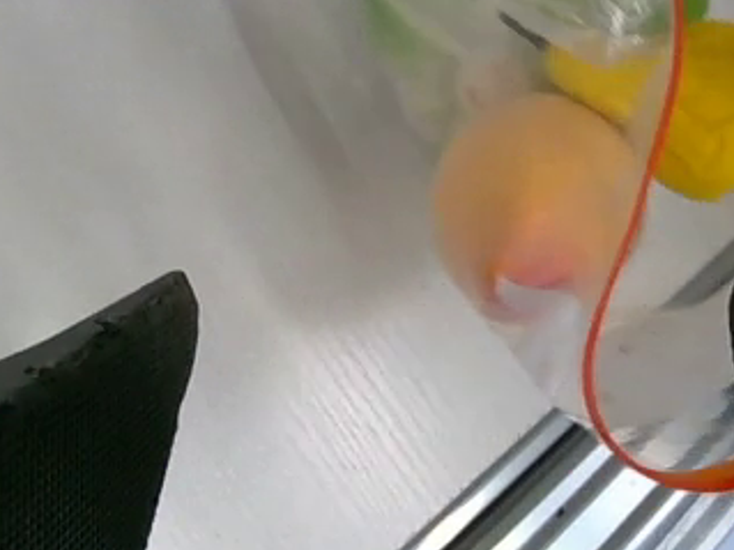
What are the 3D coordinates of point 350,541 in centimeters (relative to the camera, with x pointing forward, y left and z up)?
(37.8, 0.6, -10.6)

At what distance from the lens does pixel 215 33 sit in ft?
1.198

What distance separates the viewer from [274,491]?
366 millimetres

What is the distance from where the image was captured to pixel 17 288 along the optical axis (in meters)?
0.331

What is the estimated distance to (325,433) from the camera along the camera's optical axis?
375 mm

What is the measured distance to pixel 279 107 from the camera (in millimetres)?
375

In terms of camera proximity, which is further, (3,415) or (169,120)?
(169,120)

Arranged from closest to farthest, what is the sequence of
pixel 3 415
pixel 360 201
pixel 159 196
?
pixel 3 415 → pixel 159 196 → pixel 360 201

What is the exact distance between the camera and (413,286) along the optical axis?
0.396 meters

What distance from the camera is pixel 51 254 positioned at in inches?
13.23

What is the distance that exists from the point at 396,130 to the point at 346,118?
24 mm

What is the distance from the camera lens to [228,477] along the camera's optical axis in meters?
0.358

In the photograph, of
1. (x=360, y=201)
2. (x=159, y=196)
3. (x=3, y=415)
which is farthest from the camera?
(x=360, y=201)

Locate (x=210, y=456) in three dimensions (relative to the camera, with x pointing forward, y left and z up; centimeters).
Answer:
(35.6, 5.8, -6.7)

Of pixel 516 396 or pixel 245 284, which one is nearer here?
pixel 245 284

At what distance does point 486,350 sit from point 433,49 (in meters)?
0.138

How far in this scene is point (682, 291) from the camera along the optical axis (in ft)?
1.532

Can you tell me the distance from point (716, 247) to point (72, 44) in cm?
33.9

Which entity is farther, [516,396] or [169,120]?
[516,396]

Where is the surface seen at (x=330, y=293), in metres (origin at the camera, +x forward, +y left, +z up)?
(0.379, 0.015, -0.006)

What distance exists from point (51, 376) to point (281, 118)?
281 millimetres

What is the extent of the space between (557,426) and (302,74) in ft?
0.658

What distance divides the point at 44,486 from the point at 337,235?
283 mm
